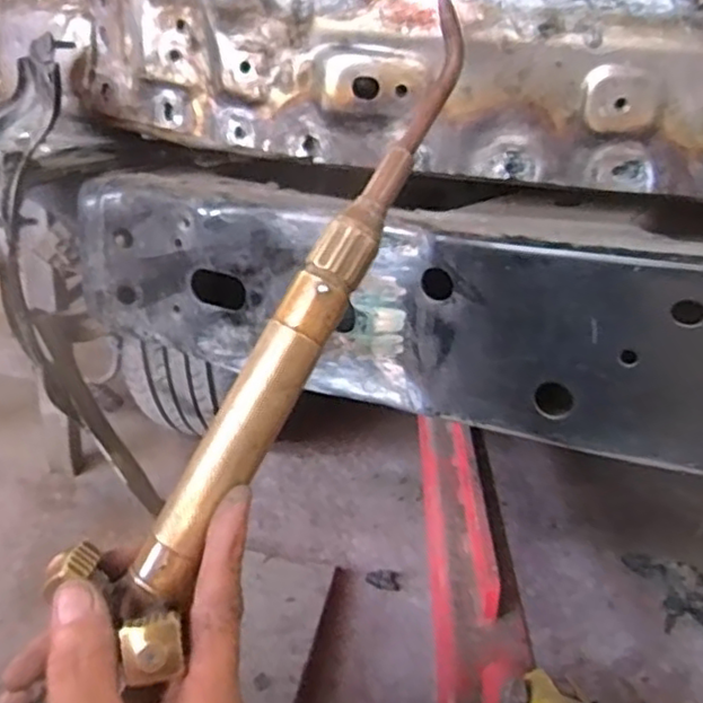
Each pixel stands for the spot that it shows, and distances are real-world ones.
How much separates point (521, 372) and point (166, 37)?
11.31 inches

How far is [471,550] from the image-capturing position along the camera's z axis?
890 mm

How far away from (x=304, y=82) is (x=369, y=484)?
1.034 meters

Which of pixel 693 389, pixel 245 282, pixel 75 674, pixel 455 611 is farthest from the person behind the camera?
pixel 455 611

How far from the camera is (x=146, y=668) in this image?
261mm

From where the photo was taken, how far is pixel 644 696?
3.153ft

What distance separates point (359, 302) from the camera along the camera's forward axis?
1.312ft

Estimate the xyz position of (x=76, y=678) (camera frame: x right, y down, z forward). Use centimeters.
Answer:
(-9.9, 11.7, 25.2)

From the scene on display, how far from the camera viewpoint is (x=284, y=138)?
403 millimetres

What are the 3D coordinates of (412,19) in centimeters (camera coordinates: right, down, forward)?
(3.1, -16.9, 35.7)

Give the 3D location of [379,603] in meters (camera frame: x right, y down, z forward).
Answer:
(0.042, 0.379, 1.069)

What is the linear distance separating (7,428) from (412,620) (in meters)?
0.835

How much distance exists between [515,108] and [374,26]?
0.085 meters

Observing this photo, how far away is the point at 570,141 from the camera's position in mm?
354

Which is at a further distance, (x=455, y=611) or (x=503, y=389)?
(x=455, y=611)

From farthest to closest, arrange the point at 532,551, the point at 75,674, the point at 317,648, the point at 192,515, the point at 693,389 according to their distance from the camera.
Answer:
the point at 532,551, the point at 317,648, the point at 693,389, the point at 192,515, the point at 75,674

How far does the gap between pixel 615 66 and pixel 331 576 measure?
0.911 m

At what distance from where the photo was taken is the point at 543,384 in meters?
0.368

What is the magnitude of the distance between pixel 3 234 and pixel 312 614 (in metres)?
0.718

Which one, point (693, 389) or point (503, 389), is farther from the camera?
point (503, 389)

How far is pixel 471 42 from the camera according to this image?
0.348 metres

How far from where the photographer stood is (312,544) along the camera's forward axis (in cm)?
118.1
